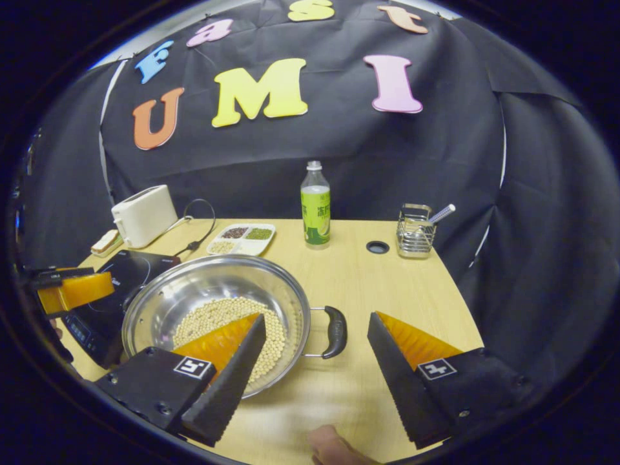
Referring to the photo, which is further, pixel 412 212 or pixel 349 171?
pixel 349 171

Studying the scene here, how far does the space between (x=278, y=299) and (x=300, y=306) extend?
0.068 m

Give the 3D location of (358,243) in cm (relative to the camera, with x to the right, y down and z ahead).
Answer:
(11.6, 3.1, 49.2)

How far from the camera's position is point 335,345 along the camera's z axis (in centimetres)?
17.7

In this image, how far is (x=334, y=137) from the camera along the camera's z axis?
0.602m

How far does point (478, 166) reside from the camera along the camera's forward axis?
52.4 cm

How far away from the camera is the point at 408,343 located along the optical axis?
0.090 metres

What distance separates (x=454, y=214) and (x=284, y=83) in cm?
80.8

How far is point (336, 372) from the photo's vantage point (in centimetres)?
20.3

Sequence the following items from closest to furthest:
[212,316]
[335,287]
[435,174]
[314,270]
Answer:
[212,316] < [335,287] < [314,270] < [435,174]

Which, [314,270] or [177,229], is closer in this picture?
[314,270]

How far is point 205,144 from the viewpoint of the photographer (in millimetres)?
646

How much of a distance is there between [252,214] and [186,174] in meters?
0.339

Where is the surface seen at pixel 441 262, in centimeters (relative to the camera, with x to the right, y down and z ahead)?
(28.8, 7.3, 38.8)

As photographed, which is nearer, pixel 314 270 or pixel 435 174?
pixel 314 270

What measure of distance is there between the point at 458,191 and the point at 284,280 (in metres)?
0.694

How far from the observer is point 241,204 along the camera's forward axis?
754 millimetres

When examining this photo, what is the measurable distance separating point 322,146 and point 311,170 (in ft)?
0.889

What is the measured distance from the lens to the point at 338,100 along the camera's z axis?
0.537m

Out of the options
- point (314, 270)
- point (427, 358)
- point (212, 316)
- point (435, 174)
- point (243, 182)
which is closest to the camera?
point (427, 358)

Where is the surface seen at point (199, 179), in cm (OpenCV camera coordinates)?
(-43.3, -23.7, 71.6)

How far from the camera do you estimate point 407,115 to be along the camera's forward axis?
517mm

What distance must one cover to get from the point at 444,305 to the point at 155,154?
3.581ft
